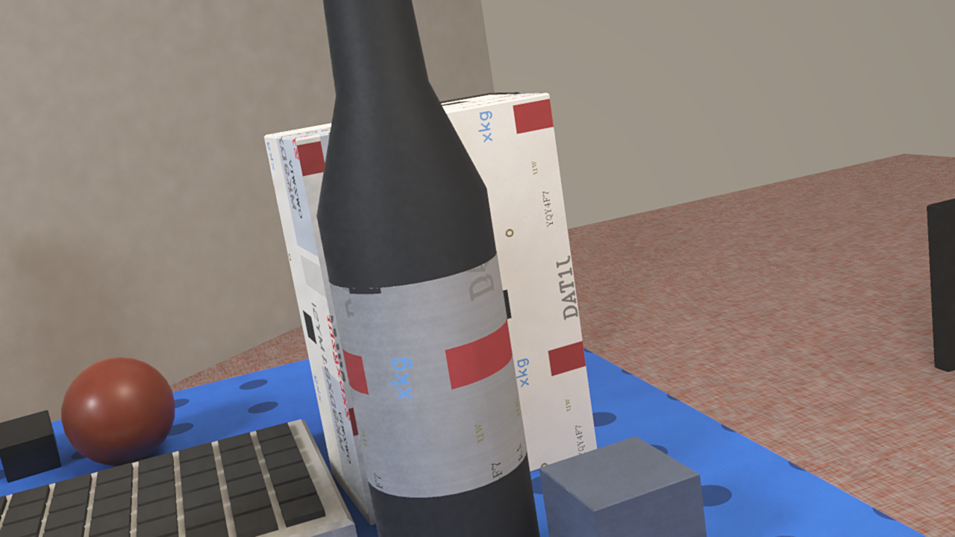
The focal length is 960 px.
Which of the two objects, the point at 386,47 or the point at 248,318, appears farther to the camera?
the point at 248,318

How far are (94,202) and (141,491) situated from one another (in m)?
3.154

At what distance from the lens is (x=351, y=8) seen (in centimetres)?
30.8

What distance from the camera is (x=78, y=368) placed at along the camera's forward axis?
3.290m

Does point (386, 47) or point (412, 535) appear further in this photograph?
point (412, 535)

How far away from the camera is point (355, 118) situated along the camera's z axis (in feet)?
1.028

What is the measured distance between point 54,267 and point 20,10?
2.763 feet

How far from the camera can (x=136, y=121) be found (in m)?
3.479

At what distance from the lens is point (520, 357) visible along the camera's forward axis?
416 millimetres

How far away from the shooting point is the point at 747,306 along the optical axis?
11.318 ft

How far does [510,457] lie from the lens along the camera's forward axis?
13.33 inches

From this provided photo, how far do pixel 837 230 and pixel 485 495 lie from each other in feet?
14.183

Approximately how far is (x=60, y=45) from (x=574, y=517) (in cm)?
335.1

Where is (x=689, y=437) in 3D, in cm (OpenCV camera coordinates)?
(9.7, 7.7, 43.8)

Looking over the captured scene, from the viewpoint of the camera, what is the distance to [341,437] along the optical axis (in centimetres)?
41.5

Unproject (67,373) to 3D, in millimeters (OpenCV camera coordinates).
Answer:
(-1387, 355, 3256)
